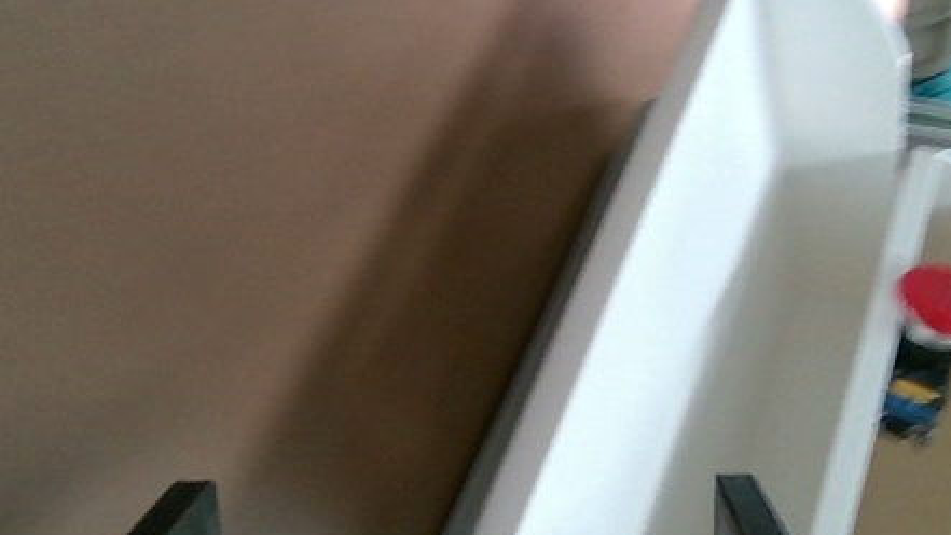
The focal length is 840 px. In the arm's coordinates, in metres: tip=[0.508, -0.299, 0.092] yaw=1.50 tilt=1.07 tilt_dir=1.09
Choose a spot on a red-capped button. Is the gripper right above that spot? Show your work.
Red-capped button: at (941, 294)
Going straight down, the gripper lands at: (140, 343)
Gap right in the image: about 0.237 m
Gap up in the image: about -0.066 m (as if seen from straight overhead; perspective puts the point's pixel above the landing spot)
Image right, in the arm's axes = (cos(yaw), sin(yaw)) = (cos(1.50), sin(1.50)) = (0.071, 0.997)
Image up, in the arm's axes = (-sin(yaw), cos(yaw)) = (-0.997, 0.071)
Move = gap right * image right + gap up * image up = 0.237 * (0.071, 0.997) + (-0.066) * (-0.997, 0.071) = (0.083, 0.232) m
Target = tip + move = (0.508, -0.299) + (0.083, 0.232) = (0.591, -0.067) m
Length of the move = sqrt(0.083^2 + 0.232^2) = 0.246 m
Lined up (within 0.02 m)? 0.246 >= 0.02, so no
